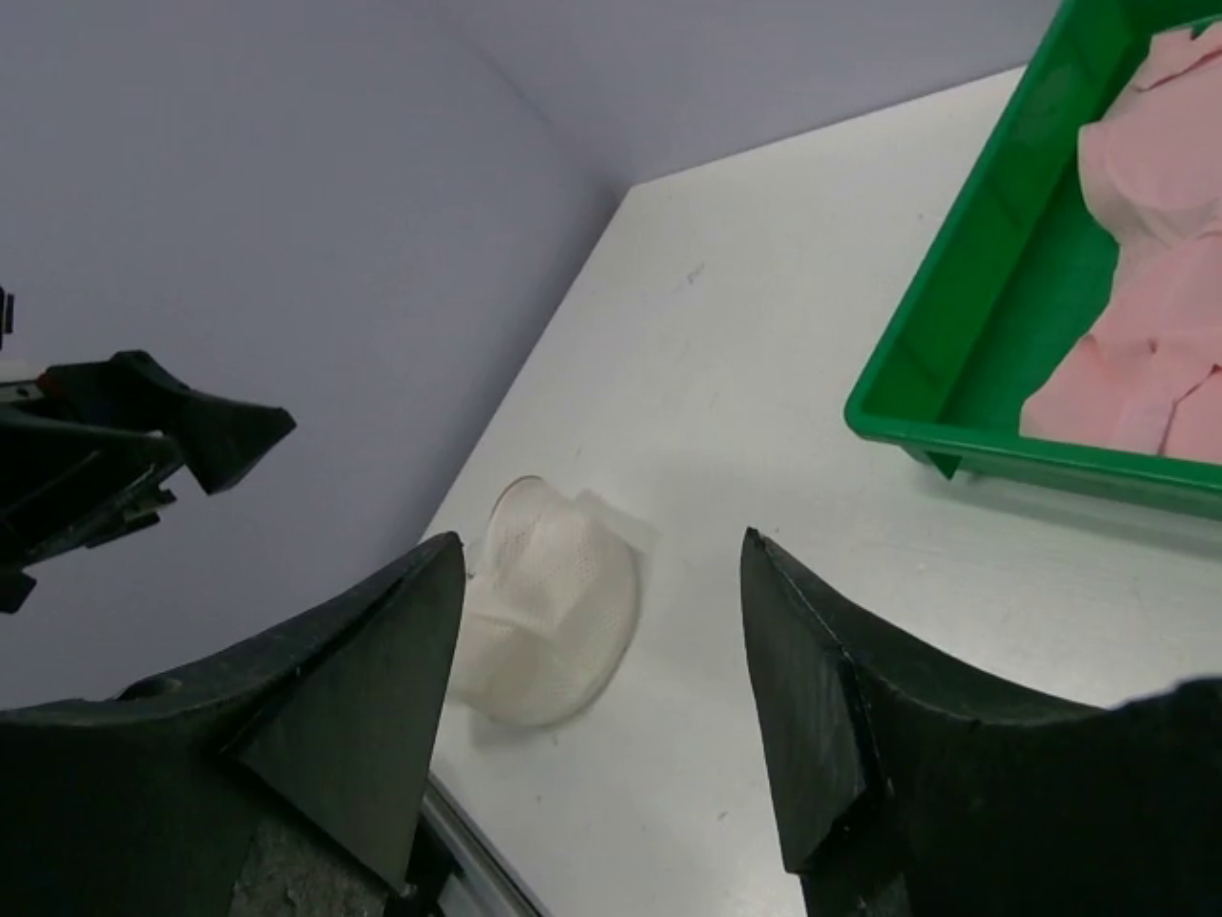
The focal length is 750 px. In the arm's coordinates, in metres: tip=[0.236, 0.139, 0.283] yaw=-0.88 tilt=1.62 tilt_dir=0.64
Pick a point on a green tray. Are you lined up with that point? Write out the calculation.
Green tray: pixel (1012, 285)
Going straight down, the gripper lands at: (1096, 857)
Gap right in the picture ≈ 0.080 m, after correcting for the viewing angle (in raw pixels, the point is left of the landing spot)
Gap up in the picture ≈ 0.312 m
Picture right, in the arm's axes = (cos(yaw), sin(yaw)) = (cos(-0.88), sin(-0.88)) = (0.637, -0.771)
Picture up, in the arm's axes = (-sin(yaw), cos(yaw)) = (0.771, 0.637)
Move = gap right × picture right + gap up × picture up = 0.080 × (0.637, -0.771) + 0.312 × (0.771, 0.637) = (0.292, 0.137) m
Target = tip + move = (0.236, 0.139) + (0.292, 0.137) = (0.528, 0.276) m
Length of the move = √(0.292² + 0.137²) = 0.323 m
Lined up (within 0.02 m)? 0.323 ≥ 0.02, so no
